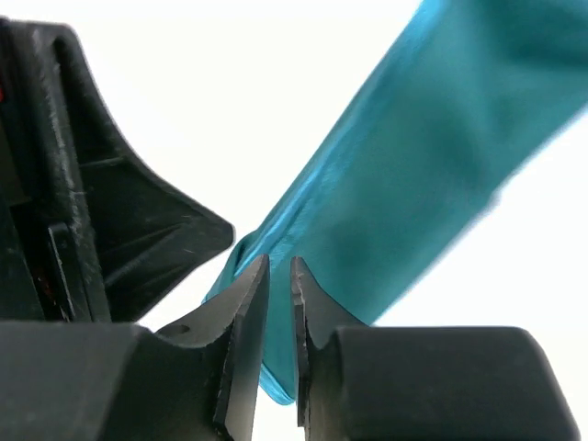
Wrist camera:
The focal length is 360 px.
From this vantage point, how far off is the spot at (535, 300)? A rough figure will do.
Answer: Approx. 17 cm
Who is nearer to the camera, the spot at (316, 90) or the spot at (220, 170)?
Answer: The spot at (316, 90)
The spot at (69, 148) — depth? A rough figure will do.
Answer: Approx. 9 cm
